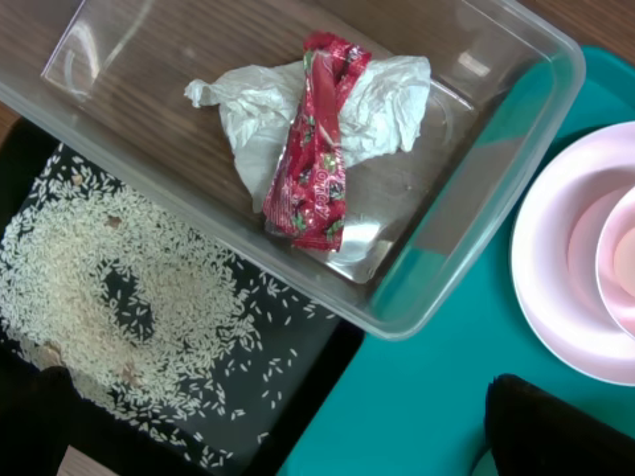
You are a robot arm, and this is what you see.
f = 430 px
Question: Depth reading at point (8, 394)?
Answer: 2.8 inches

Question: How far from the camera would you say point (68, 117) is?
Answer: 11.6 inches

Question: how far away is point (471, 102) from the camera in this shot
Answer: 12.9 inches

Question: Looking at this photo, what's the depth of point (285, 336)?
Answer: 12.7 inches

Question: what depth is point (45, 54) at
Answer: 11.7 inches

